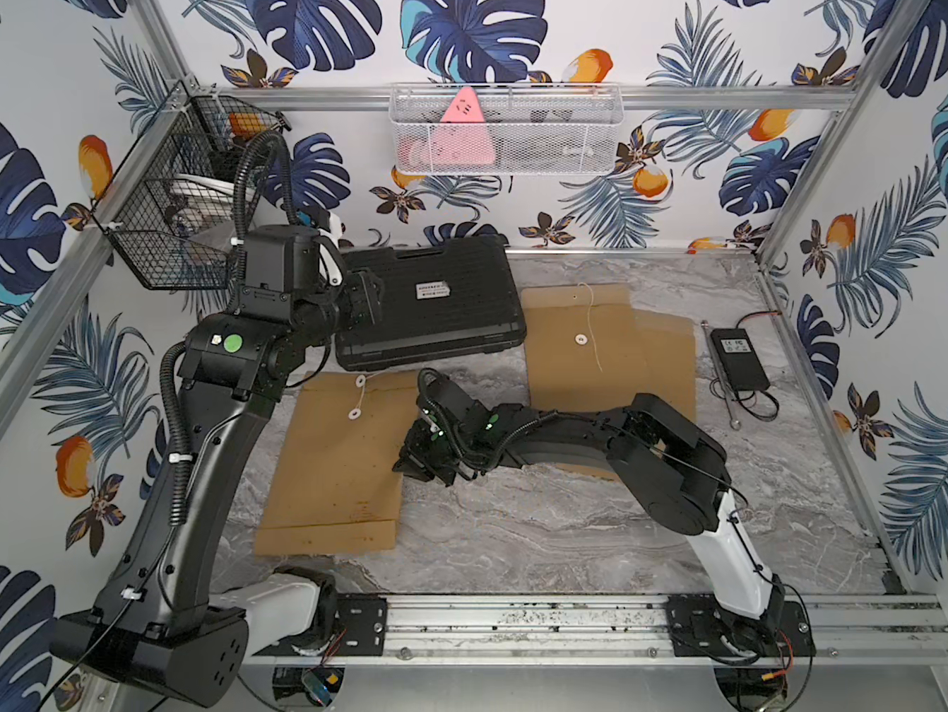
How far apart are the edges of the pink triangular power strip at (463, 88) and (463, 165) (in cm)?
12.9
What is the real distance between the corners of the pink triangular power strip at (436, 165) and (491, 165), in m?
0.096
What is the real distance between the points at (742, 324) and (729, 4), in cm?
59.7
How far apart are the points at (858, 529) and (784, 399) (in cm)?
24.0
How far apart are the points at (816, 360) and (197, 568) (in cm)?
114.3
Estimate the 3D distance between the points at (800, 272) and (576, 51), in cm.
68.5
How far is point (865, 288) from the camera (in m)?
0.944
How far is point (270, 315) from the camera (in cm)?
48.5
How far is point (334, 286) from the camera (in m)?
0.595
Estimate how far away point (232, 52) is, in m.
0.905
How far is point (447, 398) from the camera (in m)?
0.733
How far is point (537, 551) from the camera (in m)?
0.832
